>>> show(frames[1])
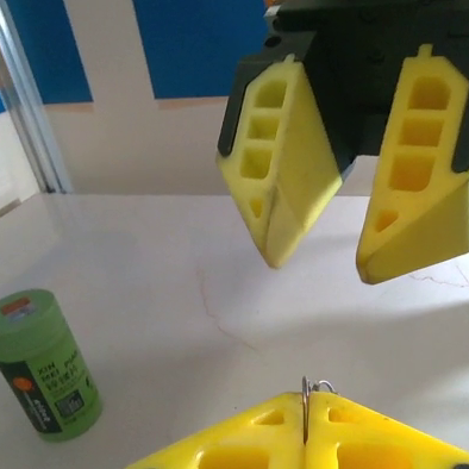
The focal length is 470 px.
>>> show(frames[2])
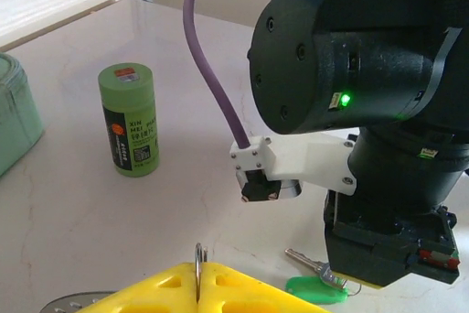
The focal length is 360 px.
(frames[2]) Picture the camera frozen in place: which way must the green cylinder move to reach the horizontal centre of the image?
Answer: Right.
